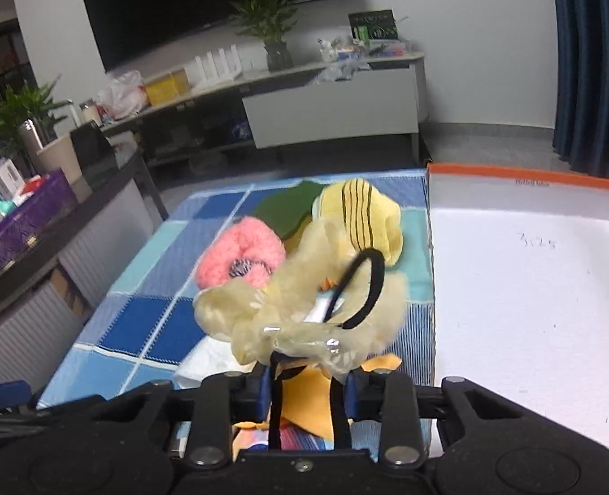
What's the camera depth reading for the pale yellow scrunchie seen at (302, 309)?

About 13.3 centimeters from the camera.

What's the camera depth reading for the white box seen at (526, 314)?

Around 19.6 centimeters.

Which lies at a shorter distance from the camera: the surface at (446, 282) or the surface at (386, 152)?

The surface at (446, 282) is the nearer one.

Which is nearest the camera out of the surface at (161, 212) and the surface at (168, 153)?

The surface at (161, 212).

